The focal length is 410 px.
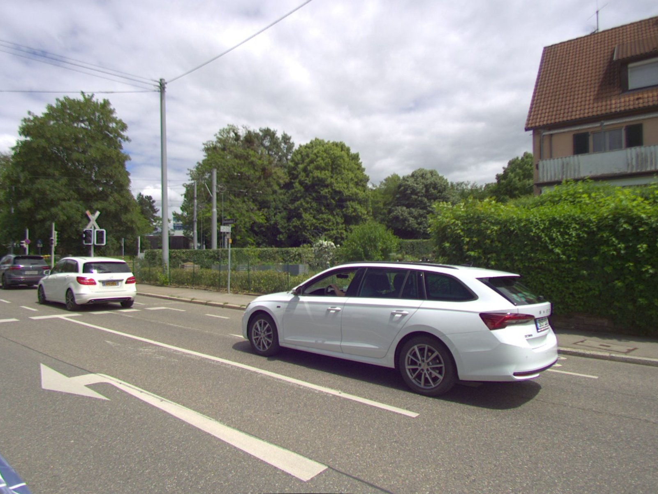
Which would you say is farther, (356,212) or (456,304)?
(356,212)

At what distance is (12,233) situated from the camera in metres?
39.0

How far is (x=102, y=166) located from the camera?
3966 cm

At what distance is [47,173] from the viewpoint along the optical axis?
37.3 meters

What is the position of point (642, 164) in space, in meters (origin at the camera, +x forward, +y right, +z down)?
(14.80, 10.87, -2.80)

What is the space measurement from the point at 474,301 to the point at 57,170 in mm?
44344

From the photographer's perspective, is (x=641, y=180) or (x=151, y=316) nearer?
(x=151, y=316)

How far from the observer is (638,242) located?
7.89 meters

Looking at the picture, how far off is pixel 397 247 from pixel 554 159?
799cm

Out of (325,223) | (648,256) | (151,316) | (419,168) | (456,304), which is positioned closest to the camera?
(456,304)

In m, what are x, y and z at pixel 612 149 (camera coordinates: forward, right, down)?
(15.28, 10.19, -3.41)

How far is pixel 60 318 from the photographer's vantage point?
981 centimetres

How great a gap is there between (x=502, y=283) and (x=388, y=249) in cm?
1605

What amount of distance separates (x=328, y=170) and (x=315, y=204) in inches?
189

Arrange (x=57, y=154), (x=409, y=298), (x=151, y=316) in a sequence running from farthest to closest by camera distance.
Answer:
1. (x=57, y=154)
2. (x=151, y=316)
3. (x=409, y=298)

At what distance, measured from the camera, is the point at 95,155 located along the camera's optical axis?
126ft

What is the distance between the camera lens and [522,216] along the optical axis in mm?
9204

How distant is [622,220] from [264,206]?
49444 mm

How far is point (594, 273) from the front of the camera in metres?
8.36

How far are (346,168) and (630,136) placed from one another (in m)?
38.0

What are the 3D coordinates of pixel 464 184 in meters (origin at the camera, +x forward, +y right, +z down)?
(78.44, 25.40, -11.45)

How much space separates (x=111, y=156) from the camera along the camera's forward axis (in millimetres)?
39874

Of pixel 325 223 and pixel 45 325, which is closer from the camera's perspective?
pixel 45 325
